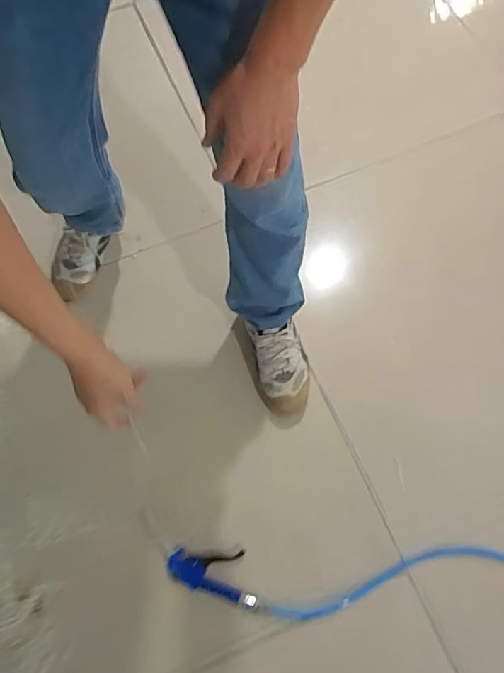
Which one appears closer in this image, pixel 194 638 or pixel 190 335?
pixel 194 638

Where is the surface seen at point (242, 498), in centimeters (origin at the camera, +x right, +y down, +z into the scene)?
(-1.8, 30.5, 92.6)

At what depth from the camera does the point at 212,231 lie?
1163 millimetres

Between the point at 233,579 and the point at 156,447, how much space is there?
28.2cm

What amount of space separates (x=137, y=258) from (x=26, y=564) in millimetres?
647

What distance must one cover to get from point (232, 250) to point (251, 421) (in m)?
0.363

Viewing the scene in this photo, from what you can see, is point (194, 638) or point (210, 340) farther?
point (210, 340)

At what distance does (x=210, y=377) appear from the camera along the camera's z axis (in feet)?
3.385

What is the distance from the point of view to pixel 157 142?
1273 mm

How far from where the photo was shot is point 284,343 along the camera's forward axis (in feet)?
3.141

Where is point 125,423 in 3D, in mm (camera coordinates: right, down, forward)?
(-159, 109, 618)

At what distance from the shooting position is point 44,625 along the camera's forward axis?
0.856m

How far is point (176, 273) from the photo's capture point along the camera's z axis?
111.0 cm

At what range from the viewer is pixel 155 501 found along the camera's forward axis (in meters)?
0.928

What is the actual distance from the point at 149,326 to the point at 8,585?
21.47 inches

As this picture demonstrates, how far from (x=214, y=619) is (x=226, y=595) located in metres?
0.048

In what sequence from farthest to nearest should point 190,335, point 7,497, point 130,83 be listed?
point 130,83
point 190,335
point 7,497

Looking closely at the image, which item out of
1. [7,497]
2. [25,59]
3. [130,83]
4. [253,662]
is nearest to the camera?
[25,59]

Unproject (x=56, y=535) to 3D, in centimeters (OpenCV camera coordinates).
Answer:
(-36.1, 36.8, 90.5)

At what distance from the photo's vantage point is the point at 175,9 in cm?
55.3

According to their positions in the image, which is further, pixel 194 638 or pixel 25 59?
pixel 194 638

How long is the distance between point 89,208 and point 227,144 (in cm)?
35.9

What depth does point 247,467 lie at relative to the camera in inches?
37.50
